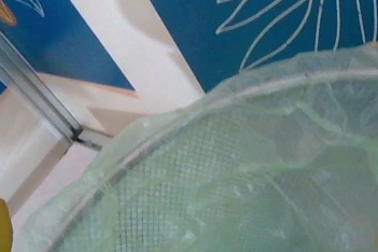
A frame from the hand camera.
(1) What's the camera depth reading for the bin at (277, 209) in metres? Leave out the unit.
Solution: 0.249
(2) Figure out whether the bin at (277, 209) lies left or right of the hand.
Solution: right
